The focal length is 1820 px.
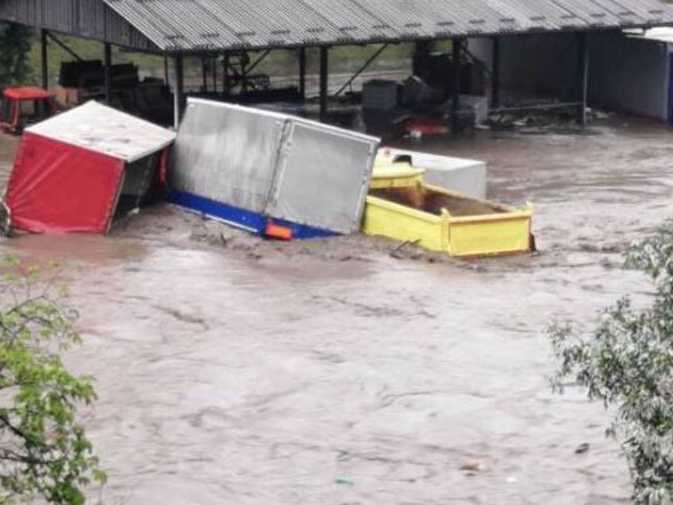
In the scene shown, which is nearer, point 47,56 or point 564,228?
point 564,228

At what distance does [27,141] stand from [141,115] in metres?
9.56

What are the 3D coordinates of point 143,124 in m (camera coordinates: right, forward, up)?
(-3.66, 34.45, 2.42)

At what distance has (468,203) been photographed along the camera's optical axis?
3135 cm

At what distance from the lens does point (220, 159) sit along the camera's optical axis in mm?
32568

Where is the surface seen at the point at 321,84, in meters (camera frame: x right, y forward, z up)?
(-0.32, 39.24, 3.63)

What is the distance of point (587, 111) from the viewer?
149ft

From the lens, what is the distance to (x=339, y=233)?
31.0 m

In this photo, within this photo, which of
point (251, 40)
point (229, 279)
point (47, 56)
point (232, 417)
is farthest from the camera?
point (47, 56)

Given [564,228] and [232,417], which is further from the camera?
[564,228]

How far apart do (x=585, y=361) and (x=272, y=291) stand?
51.8ft

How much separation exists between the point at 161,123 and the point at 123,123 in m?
7.29

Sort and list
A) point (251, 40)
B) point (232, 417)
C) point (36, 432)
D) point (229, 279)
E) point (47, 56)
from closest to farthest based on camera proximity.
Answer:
point (36, 432) < point (232, 417) < point (229, 279) < point (251, 40) < point (47, 56)

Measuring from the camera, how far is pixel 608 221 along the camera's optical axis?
3348cm

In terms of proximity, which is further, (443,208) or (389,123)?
(389,123)

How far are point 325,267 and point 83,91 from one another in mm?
14687

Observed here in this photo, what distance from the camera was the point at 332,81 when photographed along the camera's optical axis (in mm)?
48995

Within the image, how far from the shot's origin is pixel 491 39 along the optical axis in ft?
149

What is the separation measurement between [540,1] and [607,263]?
15.4 m

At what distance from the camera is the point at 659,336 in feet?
39.1

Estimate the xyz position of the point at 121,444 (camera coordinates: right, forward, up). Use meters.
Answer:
(-2.45, 20.91, -2.19)

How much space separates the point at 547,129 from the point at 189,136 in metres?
12.9

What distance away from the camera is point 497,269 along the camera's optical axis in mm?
29230
